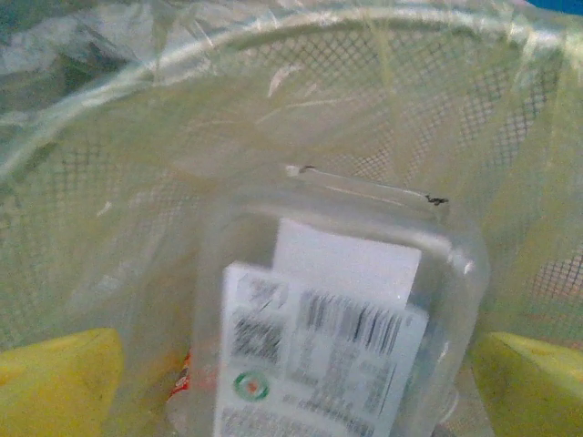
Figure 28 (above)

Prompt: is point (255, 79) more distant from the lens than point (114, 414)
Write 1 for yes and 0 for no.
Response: 0

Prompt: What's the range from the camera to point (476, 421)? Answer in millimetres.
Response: 243 mm

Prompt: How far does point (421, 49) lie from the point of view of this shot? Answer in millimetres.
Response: 117 mm

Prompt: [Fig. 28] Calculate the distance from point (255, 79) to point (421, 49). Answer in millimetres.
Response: 56 mm

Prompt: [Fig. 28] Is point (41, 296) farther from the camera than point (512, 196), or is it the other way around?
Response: point (512, 196)

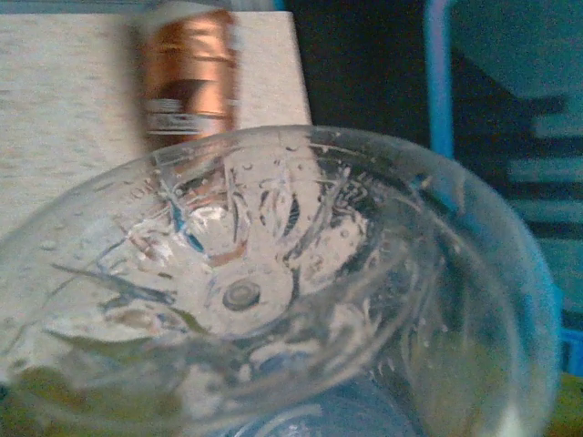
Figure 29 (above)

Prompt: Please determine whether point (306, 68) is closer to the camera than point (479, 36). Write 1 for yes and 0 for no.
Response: 0

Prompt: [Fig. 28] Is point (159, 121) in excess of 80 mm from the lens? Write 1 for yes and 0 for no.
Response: 1

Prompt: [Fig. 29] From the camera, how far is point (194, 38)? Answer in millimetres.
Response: 210 mm

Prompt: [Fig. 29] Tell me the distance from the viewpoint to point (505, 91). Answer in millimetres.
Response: 321 mm

